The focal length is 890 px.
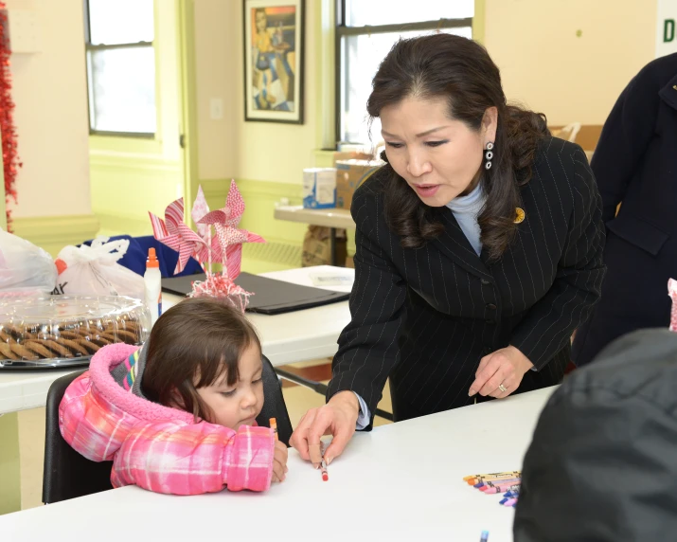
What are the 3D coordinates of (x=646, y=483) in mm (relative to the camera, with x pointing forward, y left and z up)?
(337, -116, -80)

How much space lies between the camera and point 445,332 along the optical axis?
5.88 feet

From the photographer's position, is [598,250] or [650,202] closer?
[598,250]

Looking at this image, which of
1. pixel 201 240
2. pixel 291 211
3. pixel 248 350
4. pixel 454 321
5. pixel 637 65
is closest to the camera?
pixel 248 350

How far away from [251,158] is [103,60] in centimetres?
214

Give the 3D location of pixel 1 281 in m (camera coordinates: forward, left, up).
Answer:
(2.17, 0.82, -0.03)

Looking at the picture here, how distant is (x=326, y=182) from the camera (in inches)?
184

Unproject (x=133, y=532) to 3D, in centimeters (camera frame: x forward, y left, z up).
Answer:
(114, 26, -33)

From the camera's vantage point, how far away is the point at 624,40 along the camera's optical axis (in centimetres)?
387

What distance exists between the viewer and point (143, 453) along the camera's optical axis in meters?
1.27

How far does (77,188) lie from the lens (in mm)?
4449

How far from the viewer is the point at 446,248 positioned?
162 centimetres

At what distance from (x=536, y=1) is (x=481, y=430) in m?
3.18

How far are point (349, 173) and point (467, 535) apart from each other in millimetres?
3579

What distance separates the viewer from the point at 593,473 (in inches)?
13.6

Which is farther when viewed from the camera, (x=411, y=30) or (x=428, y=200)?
(x=411, y=30)

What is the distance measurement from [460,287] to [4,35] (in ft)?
10.6

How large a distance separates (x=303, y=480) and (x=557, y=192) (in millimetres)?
698

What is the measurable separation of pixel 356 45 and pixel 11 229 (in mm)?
2363

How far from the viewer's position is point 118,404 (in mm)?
1378

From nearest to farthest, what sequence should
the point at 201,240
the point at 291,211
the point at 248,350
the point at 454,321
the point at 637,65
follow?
the point at 248,350 < the point at 454,321 < the point at 201,240 < the point at 637,65 < the point at 291,211

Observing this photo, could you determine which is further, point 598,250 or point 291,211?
point 291,211

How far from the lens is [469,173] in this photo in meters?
1.47
